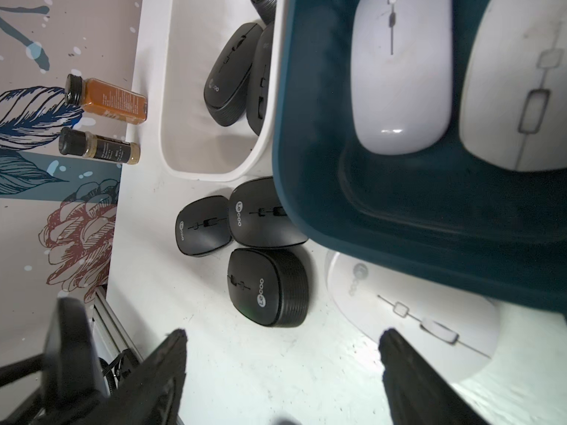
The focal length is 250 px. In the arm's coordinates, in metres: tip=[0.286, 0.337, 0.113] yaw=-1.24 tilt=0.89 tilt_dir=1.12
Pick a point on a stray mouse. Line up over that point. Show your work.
Stray mouse: pixel (445, 319)
Going straight down, the gripper lands at: (364, 303)
Error right in the picture ≈ 0.040 m
Error up in the picture ≈ -0.002 m
Picture right, in the arm's axes = (cos(yaw), sin(yaw)) = (cos(-1.24), sin(-1.24)) = (0.325, -0.946)
Picture up, in the arm's axes = (-sin(yaw), cos(yaw)) = (0.946, 0.325)
Move = error right × picture right + error up × picture up = 0.040 × (0.325, -0.946) + (-0.002) × (0.946, 0.325) = (0.011, -0.038) m
Goal = tip + move = (0.286, 0.337) + (0.011, -0.038) = (0.297, 0.299) m
Distance to move = √(0.011² + (-0.038)²) = 0.040 m
Lined up before moving (within 0.02 m)? 0.040 ≥ 0.02, so no
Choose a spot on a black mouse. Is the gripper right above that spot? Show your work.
Black mouse: pixel (262, 226)
Going straight down, the gripper lands at: (364, 303)
Error right in the picture ≈ -0.087 m
Error up in the picture ≈ 0.043 m
Picture right, in the arm's axes = (cos(yaw), sin(yaw)) = (cos(-1.24), sin(-1.24)) = (0.325, -0.946)
Picture up, in the arm's axes = (-sin(yaw), cos(yaw)) = (0.946, 0.325)
Move = error right × picture right + error up × picture up = -0.087 × (0.325, -0.946) + 0.043 × (0.946, 0.325) = (0.012, 0.096) m
Goal = tip + move = (0.286, 0.337) + (0.012, 0.096) = (0.298, 0.433) m
Distance to move = √(0.012² + 0.096²) = 0.097 m
Lined up (within 0.02 m)? 0.097 ≥ 0.02, so no
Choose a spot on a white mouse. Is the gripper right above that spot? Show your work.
White mouse: pixel (401, 52)
Going straight down, the gripper lands at: (364, 303)
Error right in the picture ≈ 0.027 m
Error up in the picture ≈ 0.135 m
Picture right, in the arm's axes = (cos(yaw), sin(yaw)) = (cos(-1.24), sin(-1.24)) = (0.325, -0.946)
Picture up, in the arm's axes = (-sin(yaw), cos(yaw)) = (0.946, 0.325)
Move = error right × picture right + error up × picture up = 0.027 × (0.325, -0.946) + 0.135 × (0.946, 0.325) = (0.136, 0.018) m
Goal = tip + move = (0.286, 0.337) + (0.136, 0.018) = (0.422, 0.355) m
Distance to move = √(0.136² + 0.018²) = 0.137 m
Lined up (within 0.02 m)? 0.137 ≥ 0.02, so no
